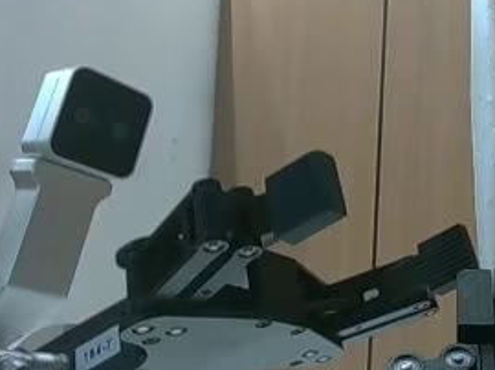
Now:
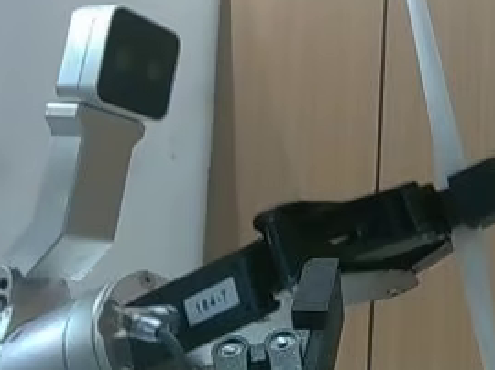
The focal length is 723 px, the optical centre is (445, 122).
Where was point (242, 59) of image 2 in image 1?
[242, 60]
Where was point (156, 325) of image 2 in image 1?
moved
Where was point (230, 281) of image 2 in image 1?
moved
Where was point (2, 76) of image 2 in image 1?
[2, 76]
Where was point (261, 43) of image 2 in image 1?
[261, 43]
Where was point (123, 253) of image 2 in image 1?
hidden
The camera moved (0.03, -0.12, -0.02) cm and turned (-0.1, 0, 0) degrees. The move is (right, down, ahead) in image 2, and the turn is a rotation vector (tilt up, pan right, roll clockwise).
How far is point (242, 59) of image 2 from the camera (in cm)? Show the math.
Same point in image 1: (242, 60)
Lens distortion: small
Corrected for the turn = (242, 60) rotated by (0.1, 0, 0) degrees = (242, 59)
Shift in x = 242 - 242 = 0 px, too small to triangulate
Estimated depth ≈ 94.3 cm
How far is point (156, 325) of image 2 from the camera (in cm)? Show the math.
Same point in image 1: it moved, so can't triangulate
Estimated depth ≈ 24.0 cm
